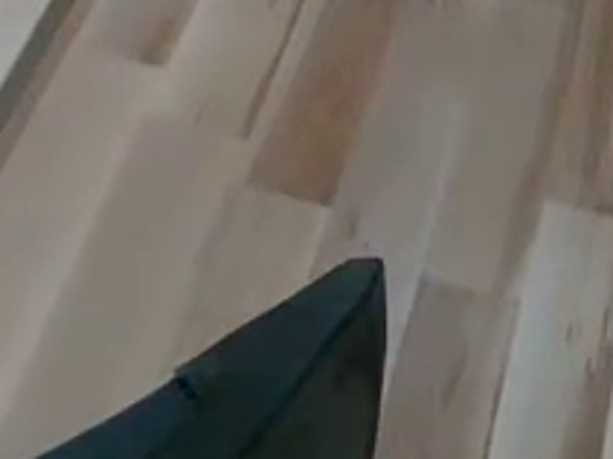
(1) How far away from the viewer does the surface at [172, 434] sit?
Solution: 7.0 cm
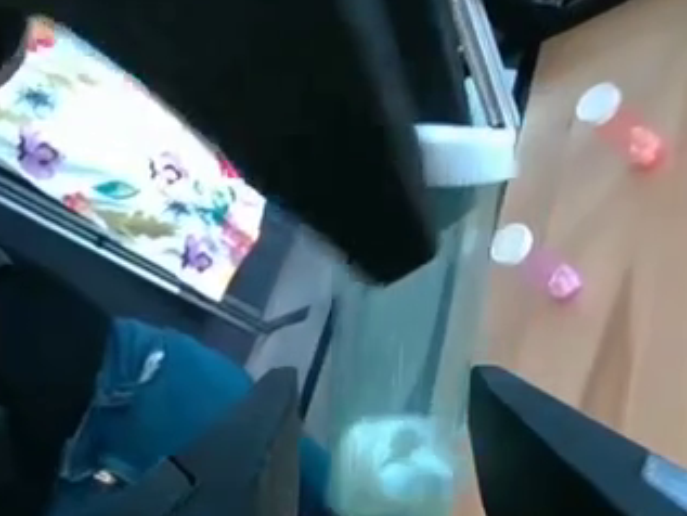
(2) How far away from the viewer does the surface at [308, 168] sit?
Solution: 6.8 cm
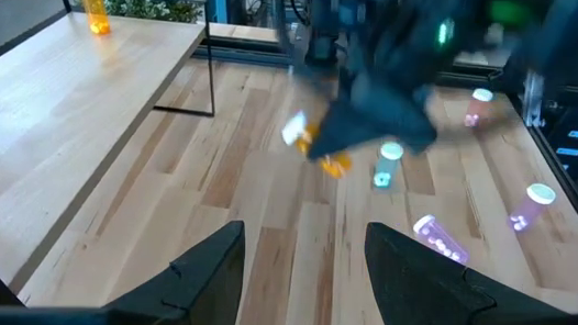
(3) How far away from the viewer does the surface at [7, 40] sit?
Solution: 253.5 cm
